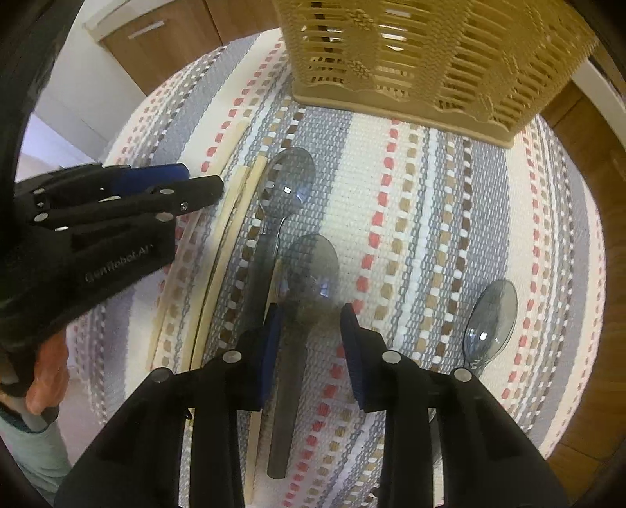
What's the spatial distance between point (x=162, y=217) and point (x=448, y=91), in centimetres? They're about 16.9 cm apart.
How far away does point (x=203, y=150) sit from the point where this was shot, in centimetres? Its depth is about 16.1 cm.
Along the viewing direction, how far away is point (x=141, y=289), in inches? Roughly 5.8 in from the viewpoint.
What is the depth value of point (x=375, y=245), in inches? Depth: 5.3 in.
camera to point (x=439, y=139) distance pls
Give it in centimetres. Somewhere near 14.1 cm.
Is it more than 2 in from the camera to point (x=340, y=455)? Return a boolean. true
